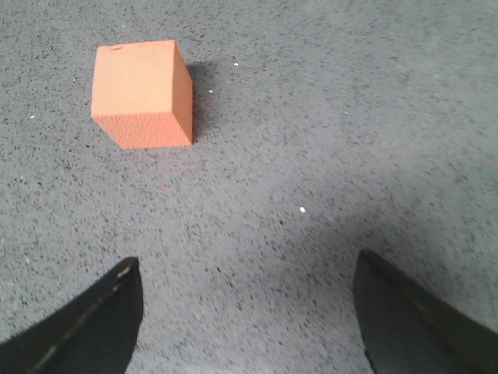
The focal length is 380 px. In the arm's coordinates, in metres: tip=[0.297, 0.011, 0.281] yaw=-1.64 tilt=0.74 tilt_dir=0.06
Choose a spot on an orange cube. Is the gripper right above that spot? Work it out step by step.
Orange cube: at (142, 82)
Spot straight below the gripper: (286, 308)
Error right in the image ≈ -0.092 m
Error up in the image ≈ 0.156 m
Image right, in the arm's axes = (cos(yaw), sin(yaw)) = (cos(-1.64), sin(-1.64)) = (-0.069, -0.998)
Image up, in the arm's axes = (-sin(yaw), cos(yaw)) = (0.998, -0.069)
Move = error right · image right + error up · image up = -0.092 · (-0.069, -0.998) + 0.156 · (0.998, -0.069) = (0.162, 0.081) m
New position = tip + move = (0.297, 0.011) + (0.162, 0.081) = (0.459, 0.092) m
Distance to move = √(0.162² + 0.081²) = 0.181 m
Lined up (within 0.02 m)? 0.181 ≥ 0.02, so no
